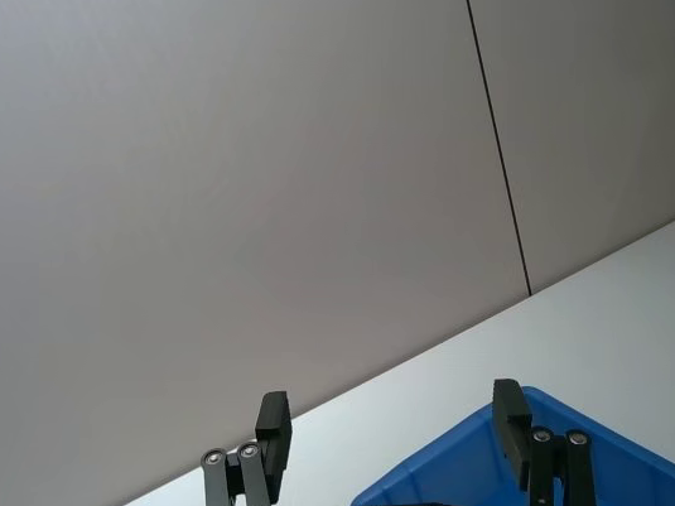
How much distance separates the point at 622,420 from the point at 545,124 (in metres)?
0.375

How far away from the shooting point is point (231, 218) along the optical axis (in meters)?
0.519

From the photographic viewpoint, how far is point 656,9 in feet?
2.125

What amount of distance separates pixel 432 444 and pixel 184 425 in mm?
290

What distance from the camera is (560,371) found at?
1.665 ft

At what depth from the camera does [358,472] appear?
470mm

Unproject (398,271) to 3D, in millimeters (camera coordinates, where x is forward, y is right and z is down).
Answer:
(596, 73, 22)

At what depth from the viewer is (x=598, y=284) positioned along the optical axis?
0.636 metres

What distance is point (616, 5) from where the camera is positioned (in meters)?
0.626

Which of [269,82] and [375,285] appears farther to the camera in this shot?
[375,285]

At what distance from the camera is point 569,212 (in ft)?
2.188

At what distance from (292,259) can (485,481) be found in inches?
11.30

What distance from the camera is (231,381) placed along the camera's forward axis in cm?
55.0

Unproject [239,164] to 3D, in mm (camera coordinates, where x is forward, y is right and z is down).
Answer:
(512, -100, -91)

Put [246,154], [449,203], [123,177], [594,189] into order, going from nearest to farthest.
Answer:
[123,177]
[246,154]
[449,203]
[594,189]

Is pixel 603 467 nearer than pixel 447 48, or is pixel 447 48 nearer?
pixel 603 467

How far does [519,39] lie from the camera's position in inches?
23.28

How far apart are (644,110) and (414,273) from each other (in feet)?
1.369

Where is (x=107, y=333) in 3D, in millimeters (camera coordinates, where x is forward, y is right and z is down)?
(499, -224, 79)

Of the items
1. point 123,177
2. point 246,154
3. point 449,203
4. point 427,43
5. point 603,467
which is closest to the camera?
point 603,467

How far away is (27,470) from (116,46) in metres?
0.410

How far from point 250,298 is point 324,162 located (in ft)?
0.549

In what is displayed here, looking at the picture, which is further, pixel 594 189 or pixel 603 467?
pixel 594 189
